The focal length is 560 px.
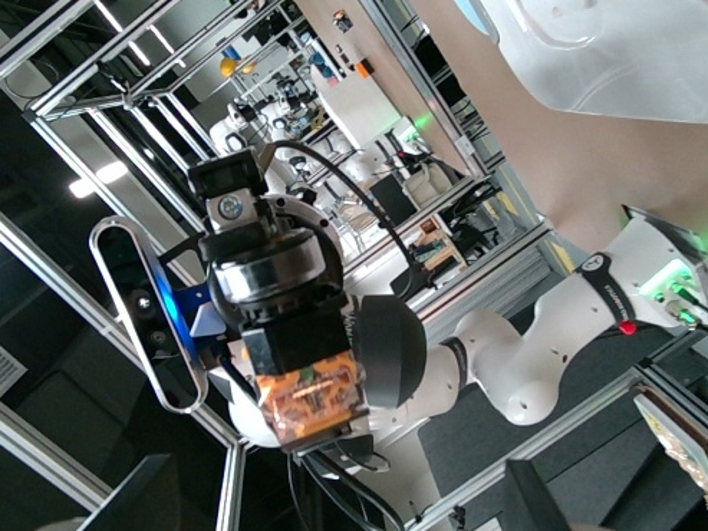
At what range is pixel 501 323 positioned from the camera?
98.9 cm

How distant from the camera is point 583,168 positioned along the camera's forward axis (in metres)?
1.036

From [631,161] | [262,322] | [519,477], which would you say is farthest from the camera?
[631,161]

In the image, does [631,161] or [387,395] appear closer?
[387,395]

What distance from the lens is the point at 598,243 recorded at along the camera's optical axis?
4.132 ft

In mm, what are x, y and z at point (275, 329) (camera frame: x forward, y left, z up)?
(263, 37, -30)

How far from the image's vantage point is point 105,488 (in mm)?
1127

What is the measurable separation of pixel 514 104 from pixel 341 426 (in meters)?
1.029

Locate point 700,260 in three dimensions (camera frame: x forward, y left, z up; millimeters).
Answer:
(827, -535, 8)

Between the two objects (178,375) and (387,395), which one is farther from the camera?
(387,395)

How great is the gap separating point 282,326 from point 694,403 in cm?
172.0

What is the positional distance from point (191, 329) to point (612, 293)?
0.767 metres

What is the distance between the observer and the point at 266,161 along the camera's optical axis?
33.8cm

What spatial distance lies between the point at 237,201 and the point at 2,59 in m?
1.310

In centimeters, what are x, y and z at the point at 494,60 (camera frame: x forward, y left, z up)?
(108.9, -28.0, 40.6)

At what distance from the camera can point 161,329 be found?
331mm

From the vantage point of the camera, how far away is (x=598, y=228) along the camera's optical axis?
1.188 m

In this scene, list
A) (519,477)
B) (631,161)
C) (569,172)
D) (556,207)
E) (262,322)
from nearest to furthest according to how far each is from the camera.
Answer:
(519,477), (262,322), (631,161), (569,172), (556,207)

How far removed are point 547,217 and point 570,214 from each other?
0.226 metres

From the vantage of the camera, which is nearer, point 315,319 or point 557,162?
point 315,319

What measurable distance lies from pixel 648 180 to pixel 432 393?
479 millimetres

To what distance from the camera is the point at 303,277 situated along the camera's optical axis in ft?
0.869

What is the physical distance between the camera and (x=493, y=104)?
4.244 ft
